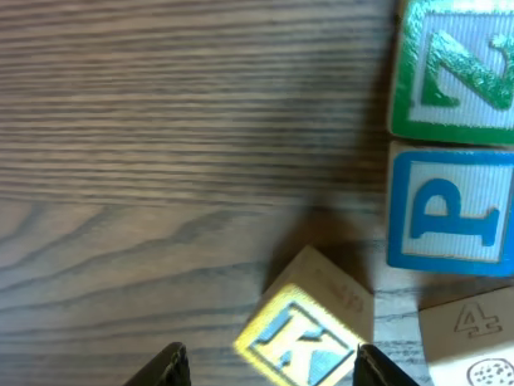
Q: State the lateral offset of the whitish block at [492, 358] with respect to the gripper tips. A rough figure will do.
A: right: 57mm
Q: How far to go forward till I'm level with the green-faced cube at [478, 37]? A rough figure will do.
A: around 21mm
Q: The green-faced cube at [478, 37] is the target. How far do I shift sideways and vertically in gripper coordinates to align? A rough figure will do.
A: right: 44mm / up: 70mm
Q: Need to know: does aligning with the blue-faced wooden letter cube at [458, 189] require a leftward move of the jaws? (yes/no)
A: no
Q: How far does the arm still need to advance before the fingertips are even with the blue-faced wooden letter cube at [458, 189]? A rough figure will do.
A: around 17mm
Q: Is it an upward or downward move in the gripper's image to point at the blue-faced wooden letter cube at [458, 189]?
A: up
